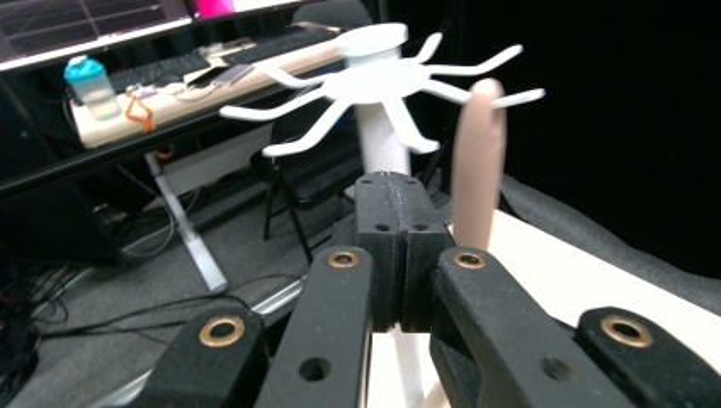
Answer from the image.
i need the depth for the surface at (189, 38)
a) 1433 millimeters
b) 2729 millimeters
a
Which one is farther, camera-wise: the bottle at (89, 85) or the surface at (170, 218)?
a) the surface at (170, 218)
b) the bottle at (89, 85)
a
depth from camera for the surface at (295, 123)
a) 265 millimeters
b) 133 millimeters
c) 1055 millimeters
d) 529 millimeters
c
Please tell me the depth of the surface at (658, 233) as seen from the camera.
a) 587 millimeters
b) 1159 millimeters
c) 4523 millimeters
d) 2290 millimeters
b
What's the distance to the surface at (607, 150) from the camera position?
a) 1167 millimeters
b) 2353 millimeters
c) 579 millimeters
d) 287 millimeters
a
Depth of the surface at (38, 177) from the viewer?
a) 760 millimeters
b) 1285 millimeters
a
